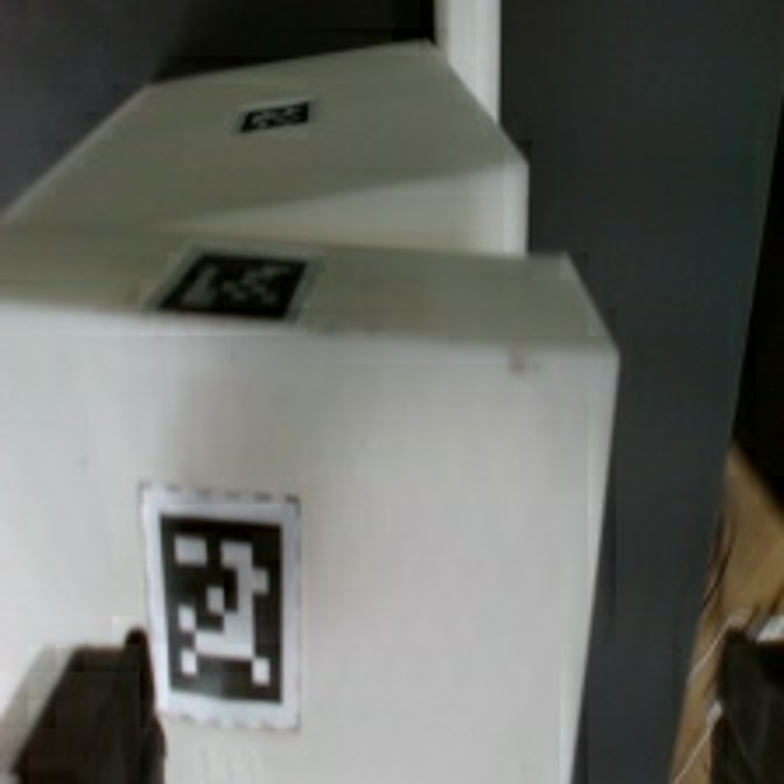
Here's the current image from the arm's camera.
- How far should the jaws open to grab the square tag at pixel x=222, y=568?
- around 2.3 cm
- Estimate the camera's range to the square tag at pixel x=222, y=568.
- around 8.7 cm
